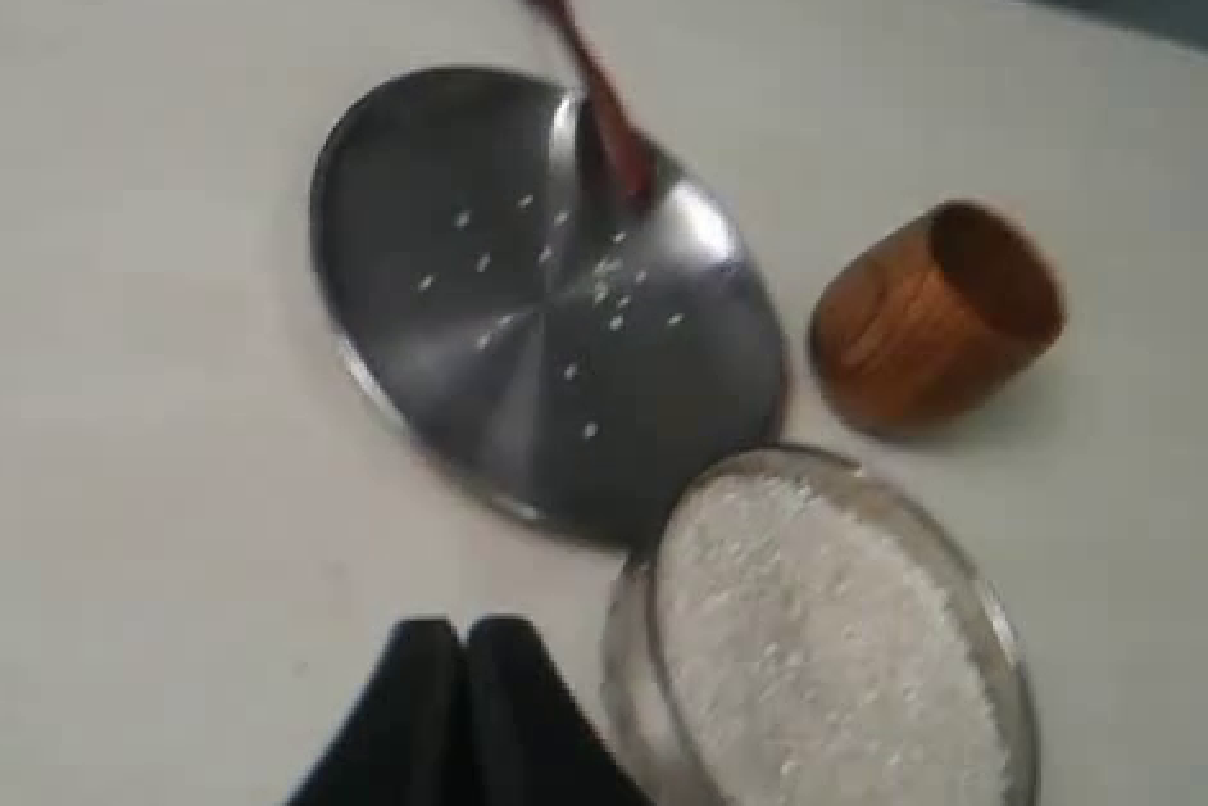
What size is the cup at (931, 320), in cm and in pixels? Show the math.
Actual span ≈ 9.8 cm
Edges: (824, 392), (1038, 250)
Span in the image = √((1038 - 824)² + (392 - 250)²) = 257 px
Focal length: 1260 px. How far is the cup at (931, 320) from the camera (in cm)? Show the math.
Distance from the camera = focal length · actual span / span in the image = 1260 · 9.8 / 257 = 48.0 cm
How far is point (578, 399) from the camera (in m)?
0.462
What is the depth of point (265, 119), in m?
0.470
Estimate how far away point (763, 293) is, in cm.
51.8
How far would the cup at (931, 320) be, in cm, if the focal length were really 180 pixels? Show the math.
Distance from the camera = focal length · actual span / span in the image = 180 · 9.8 / 257 = 6.9 cm
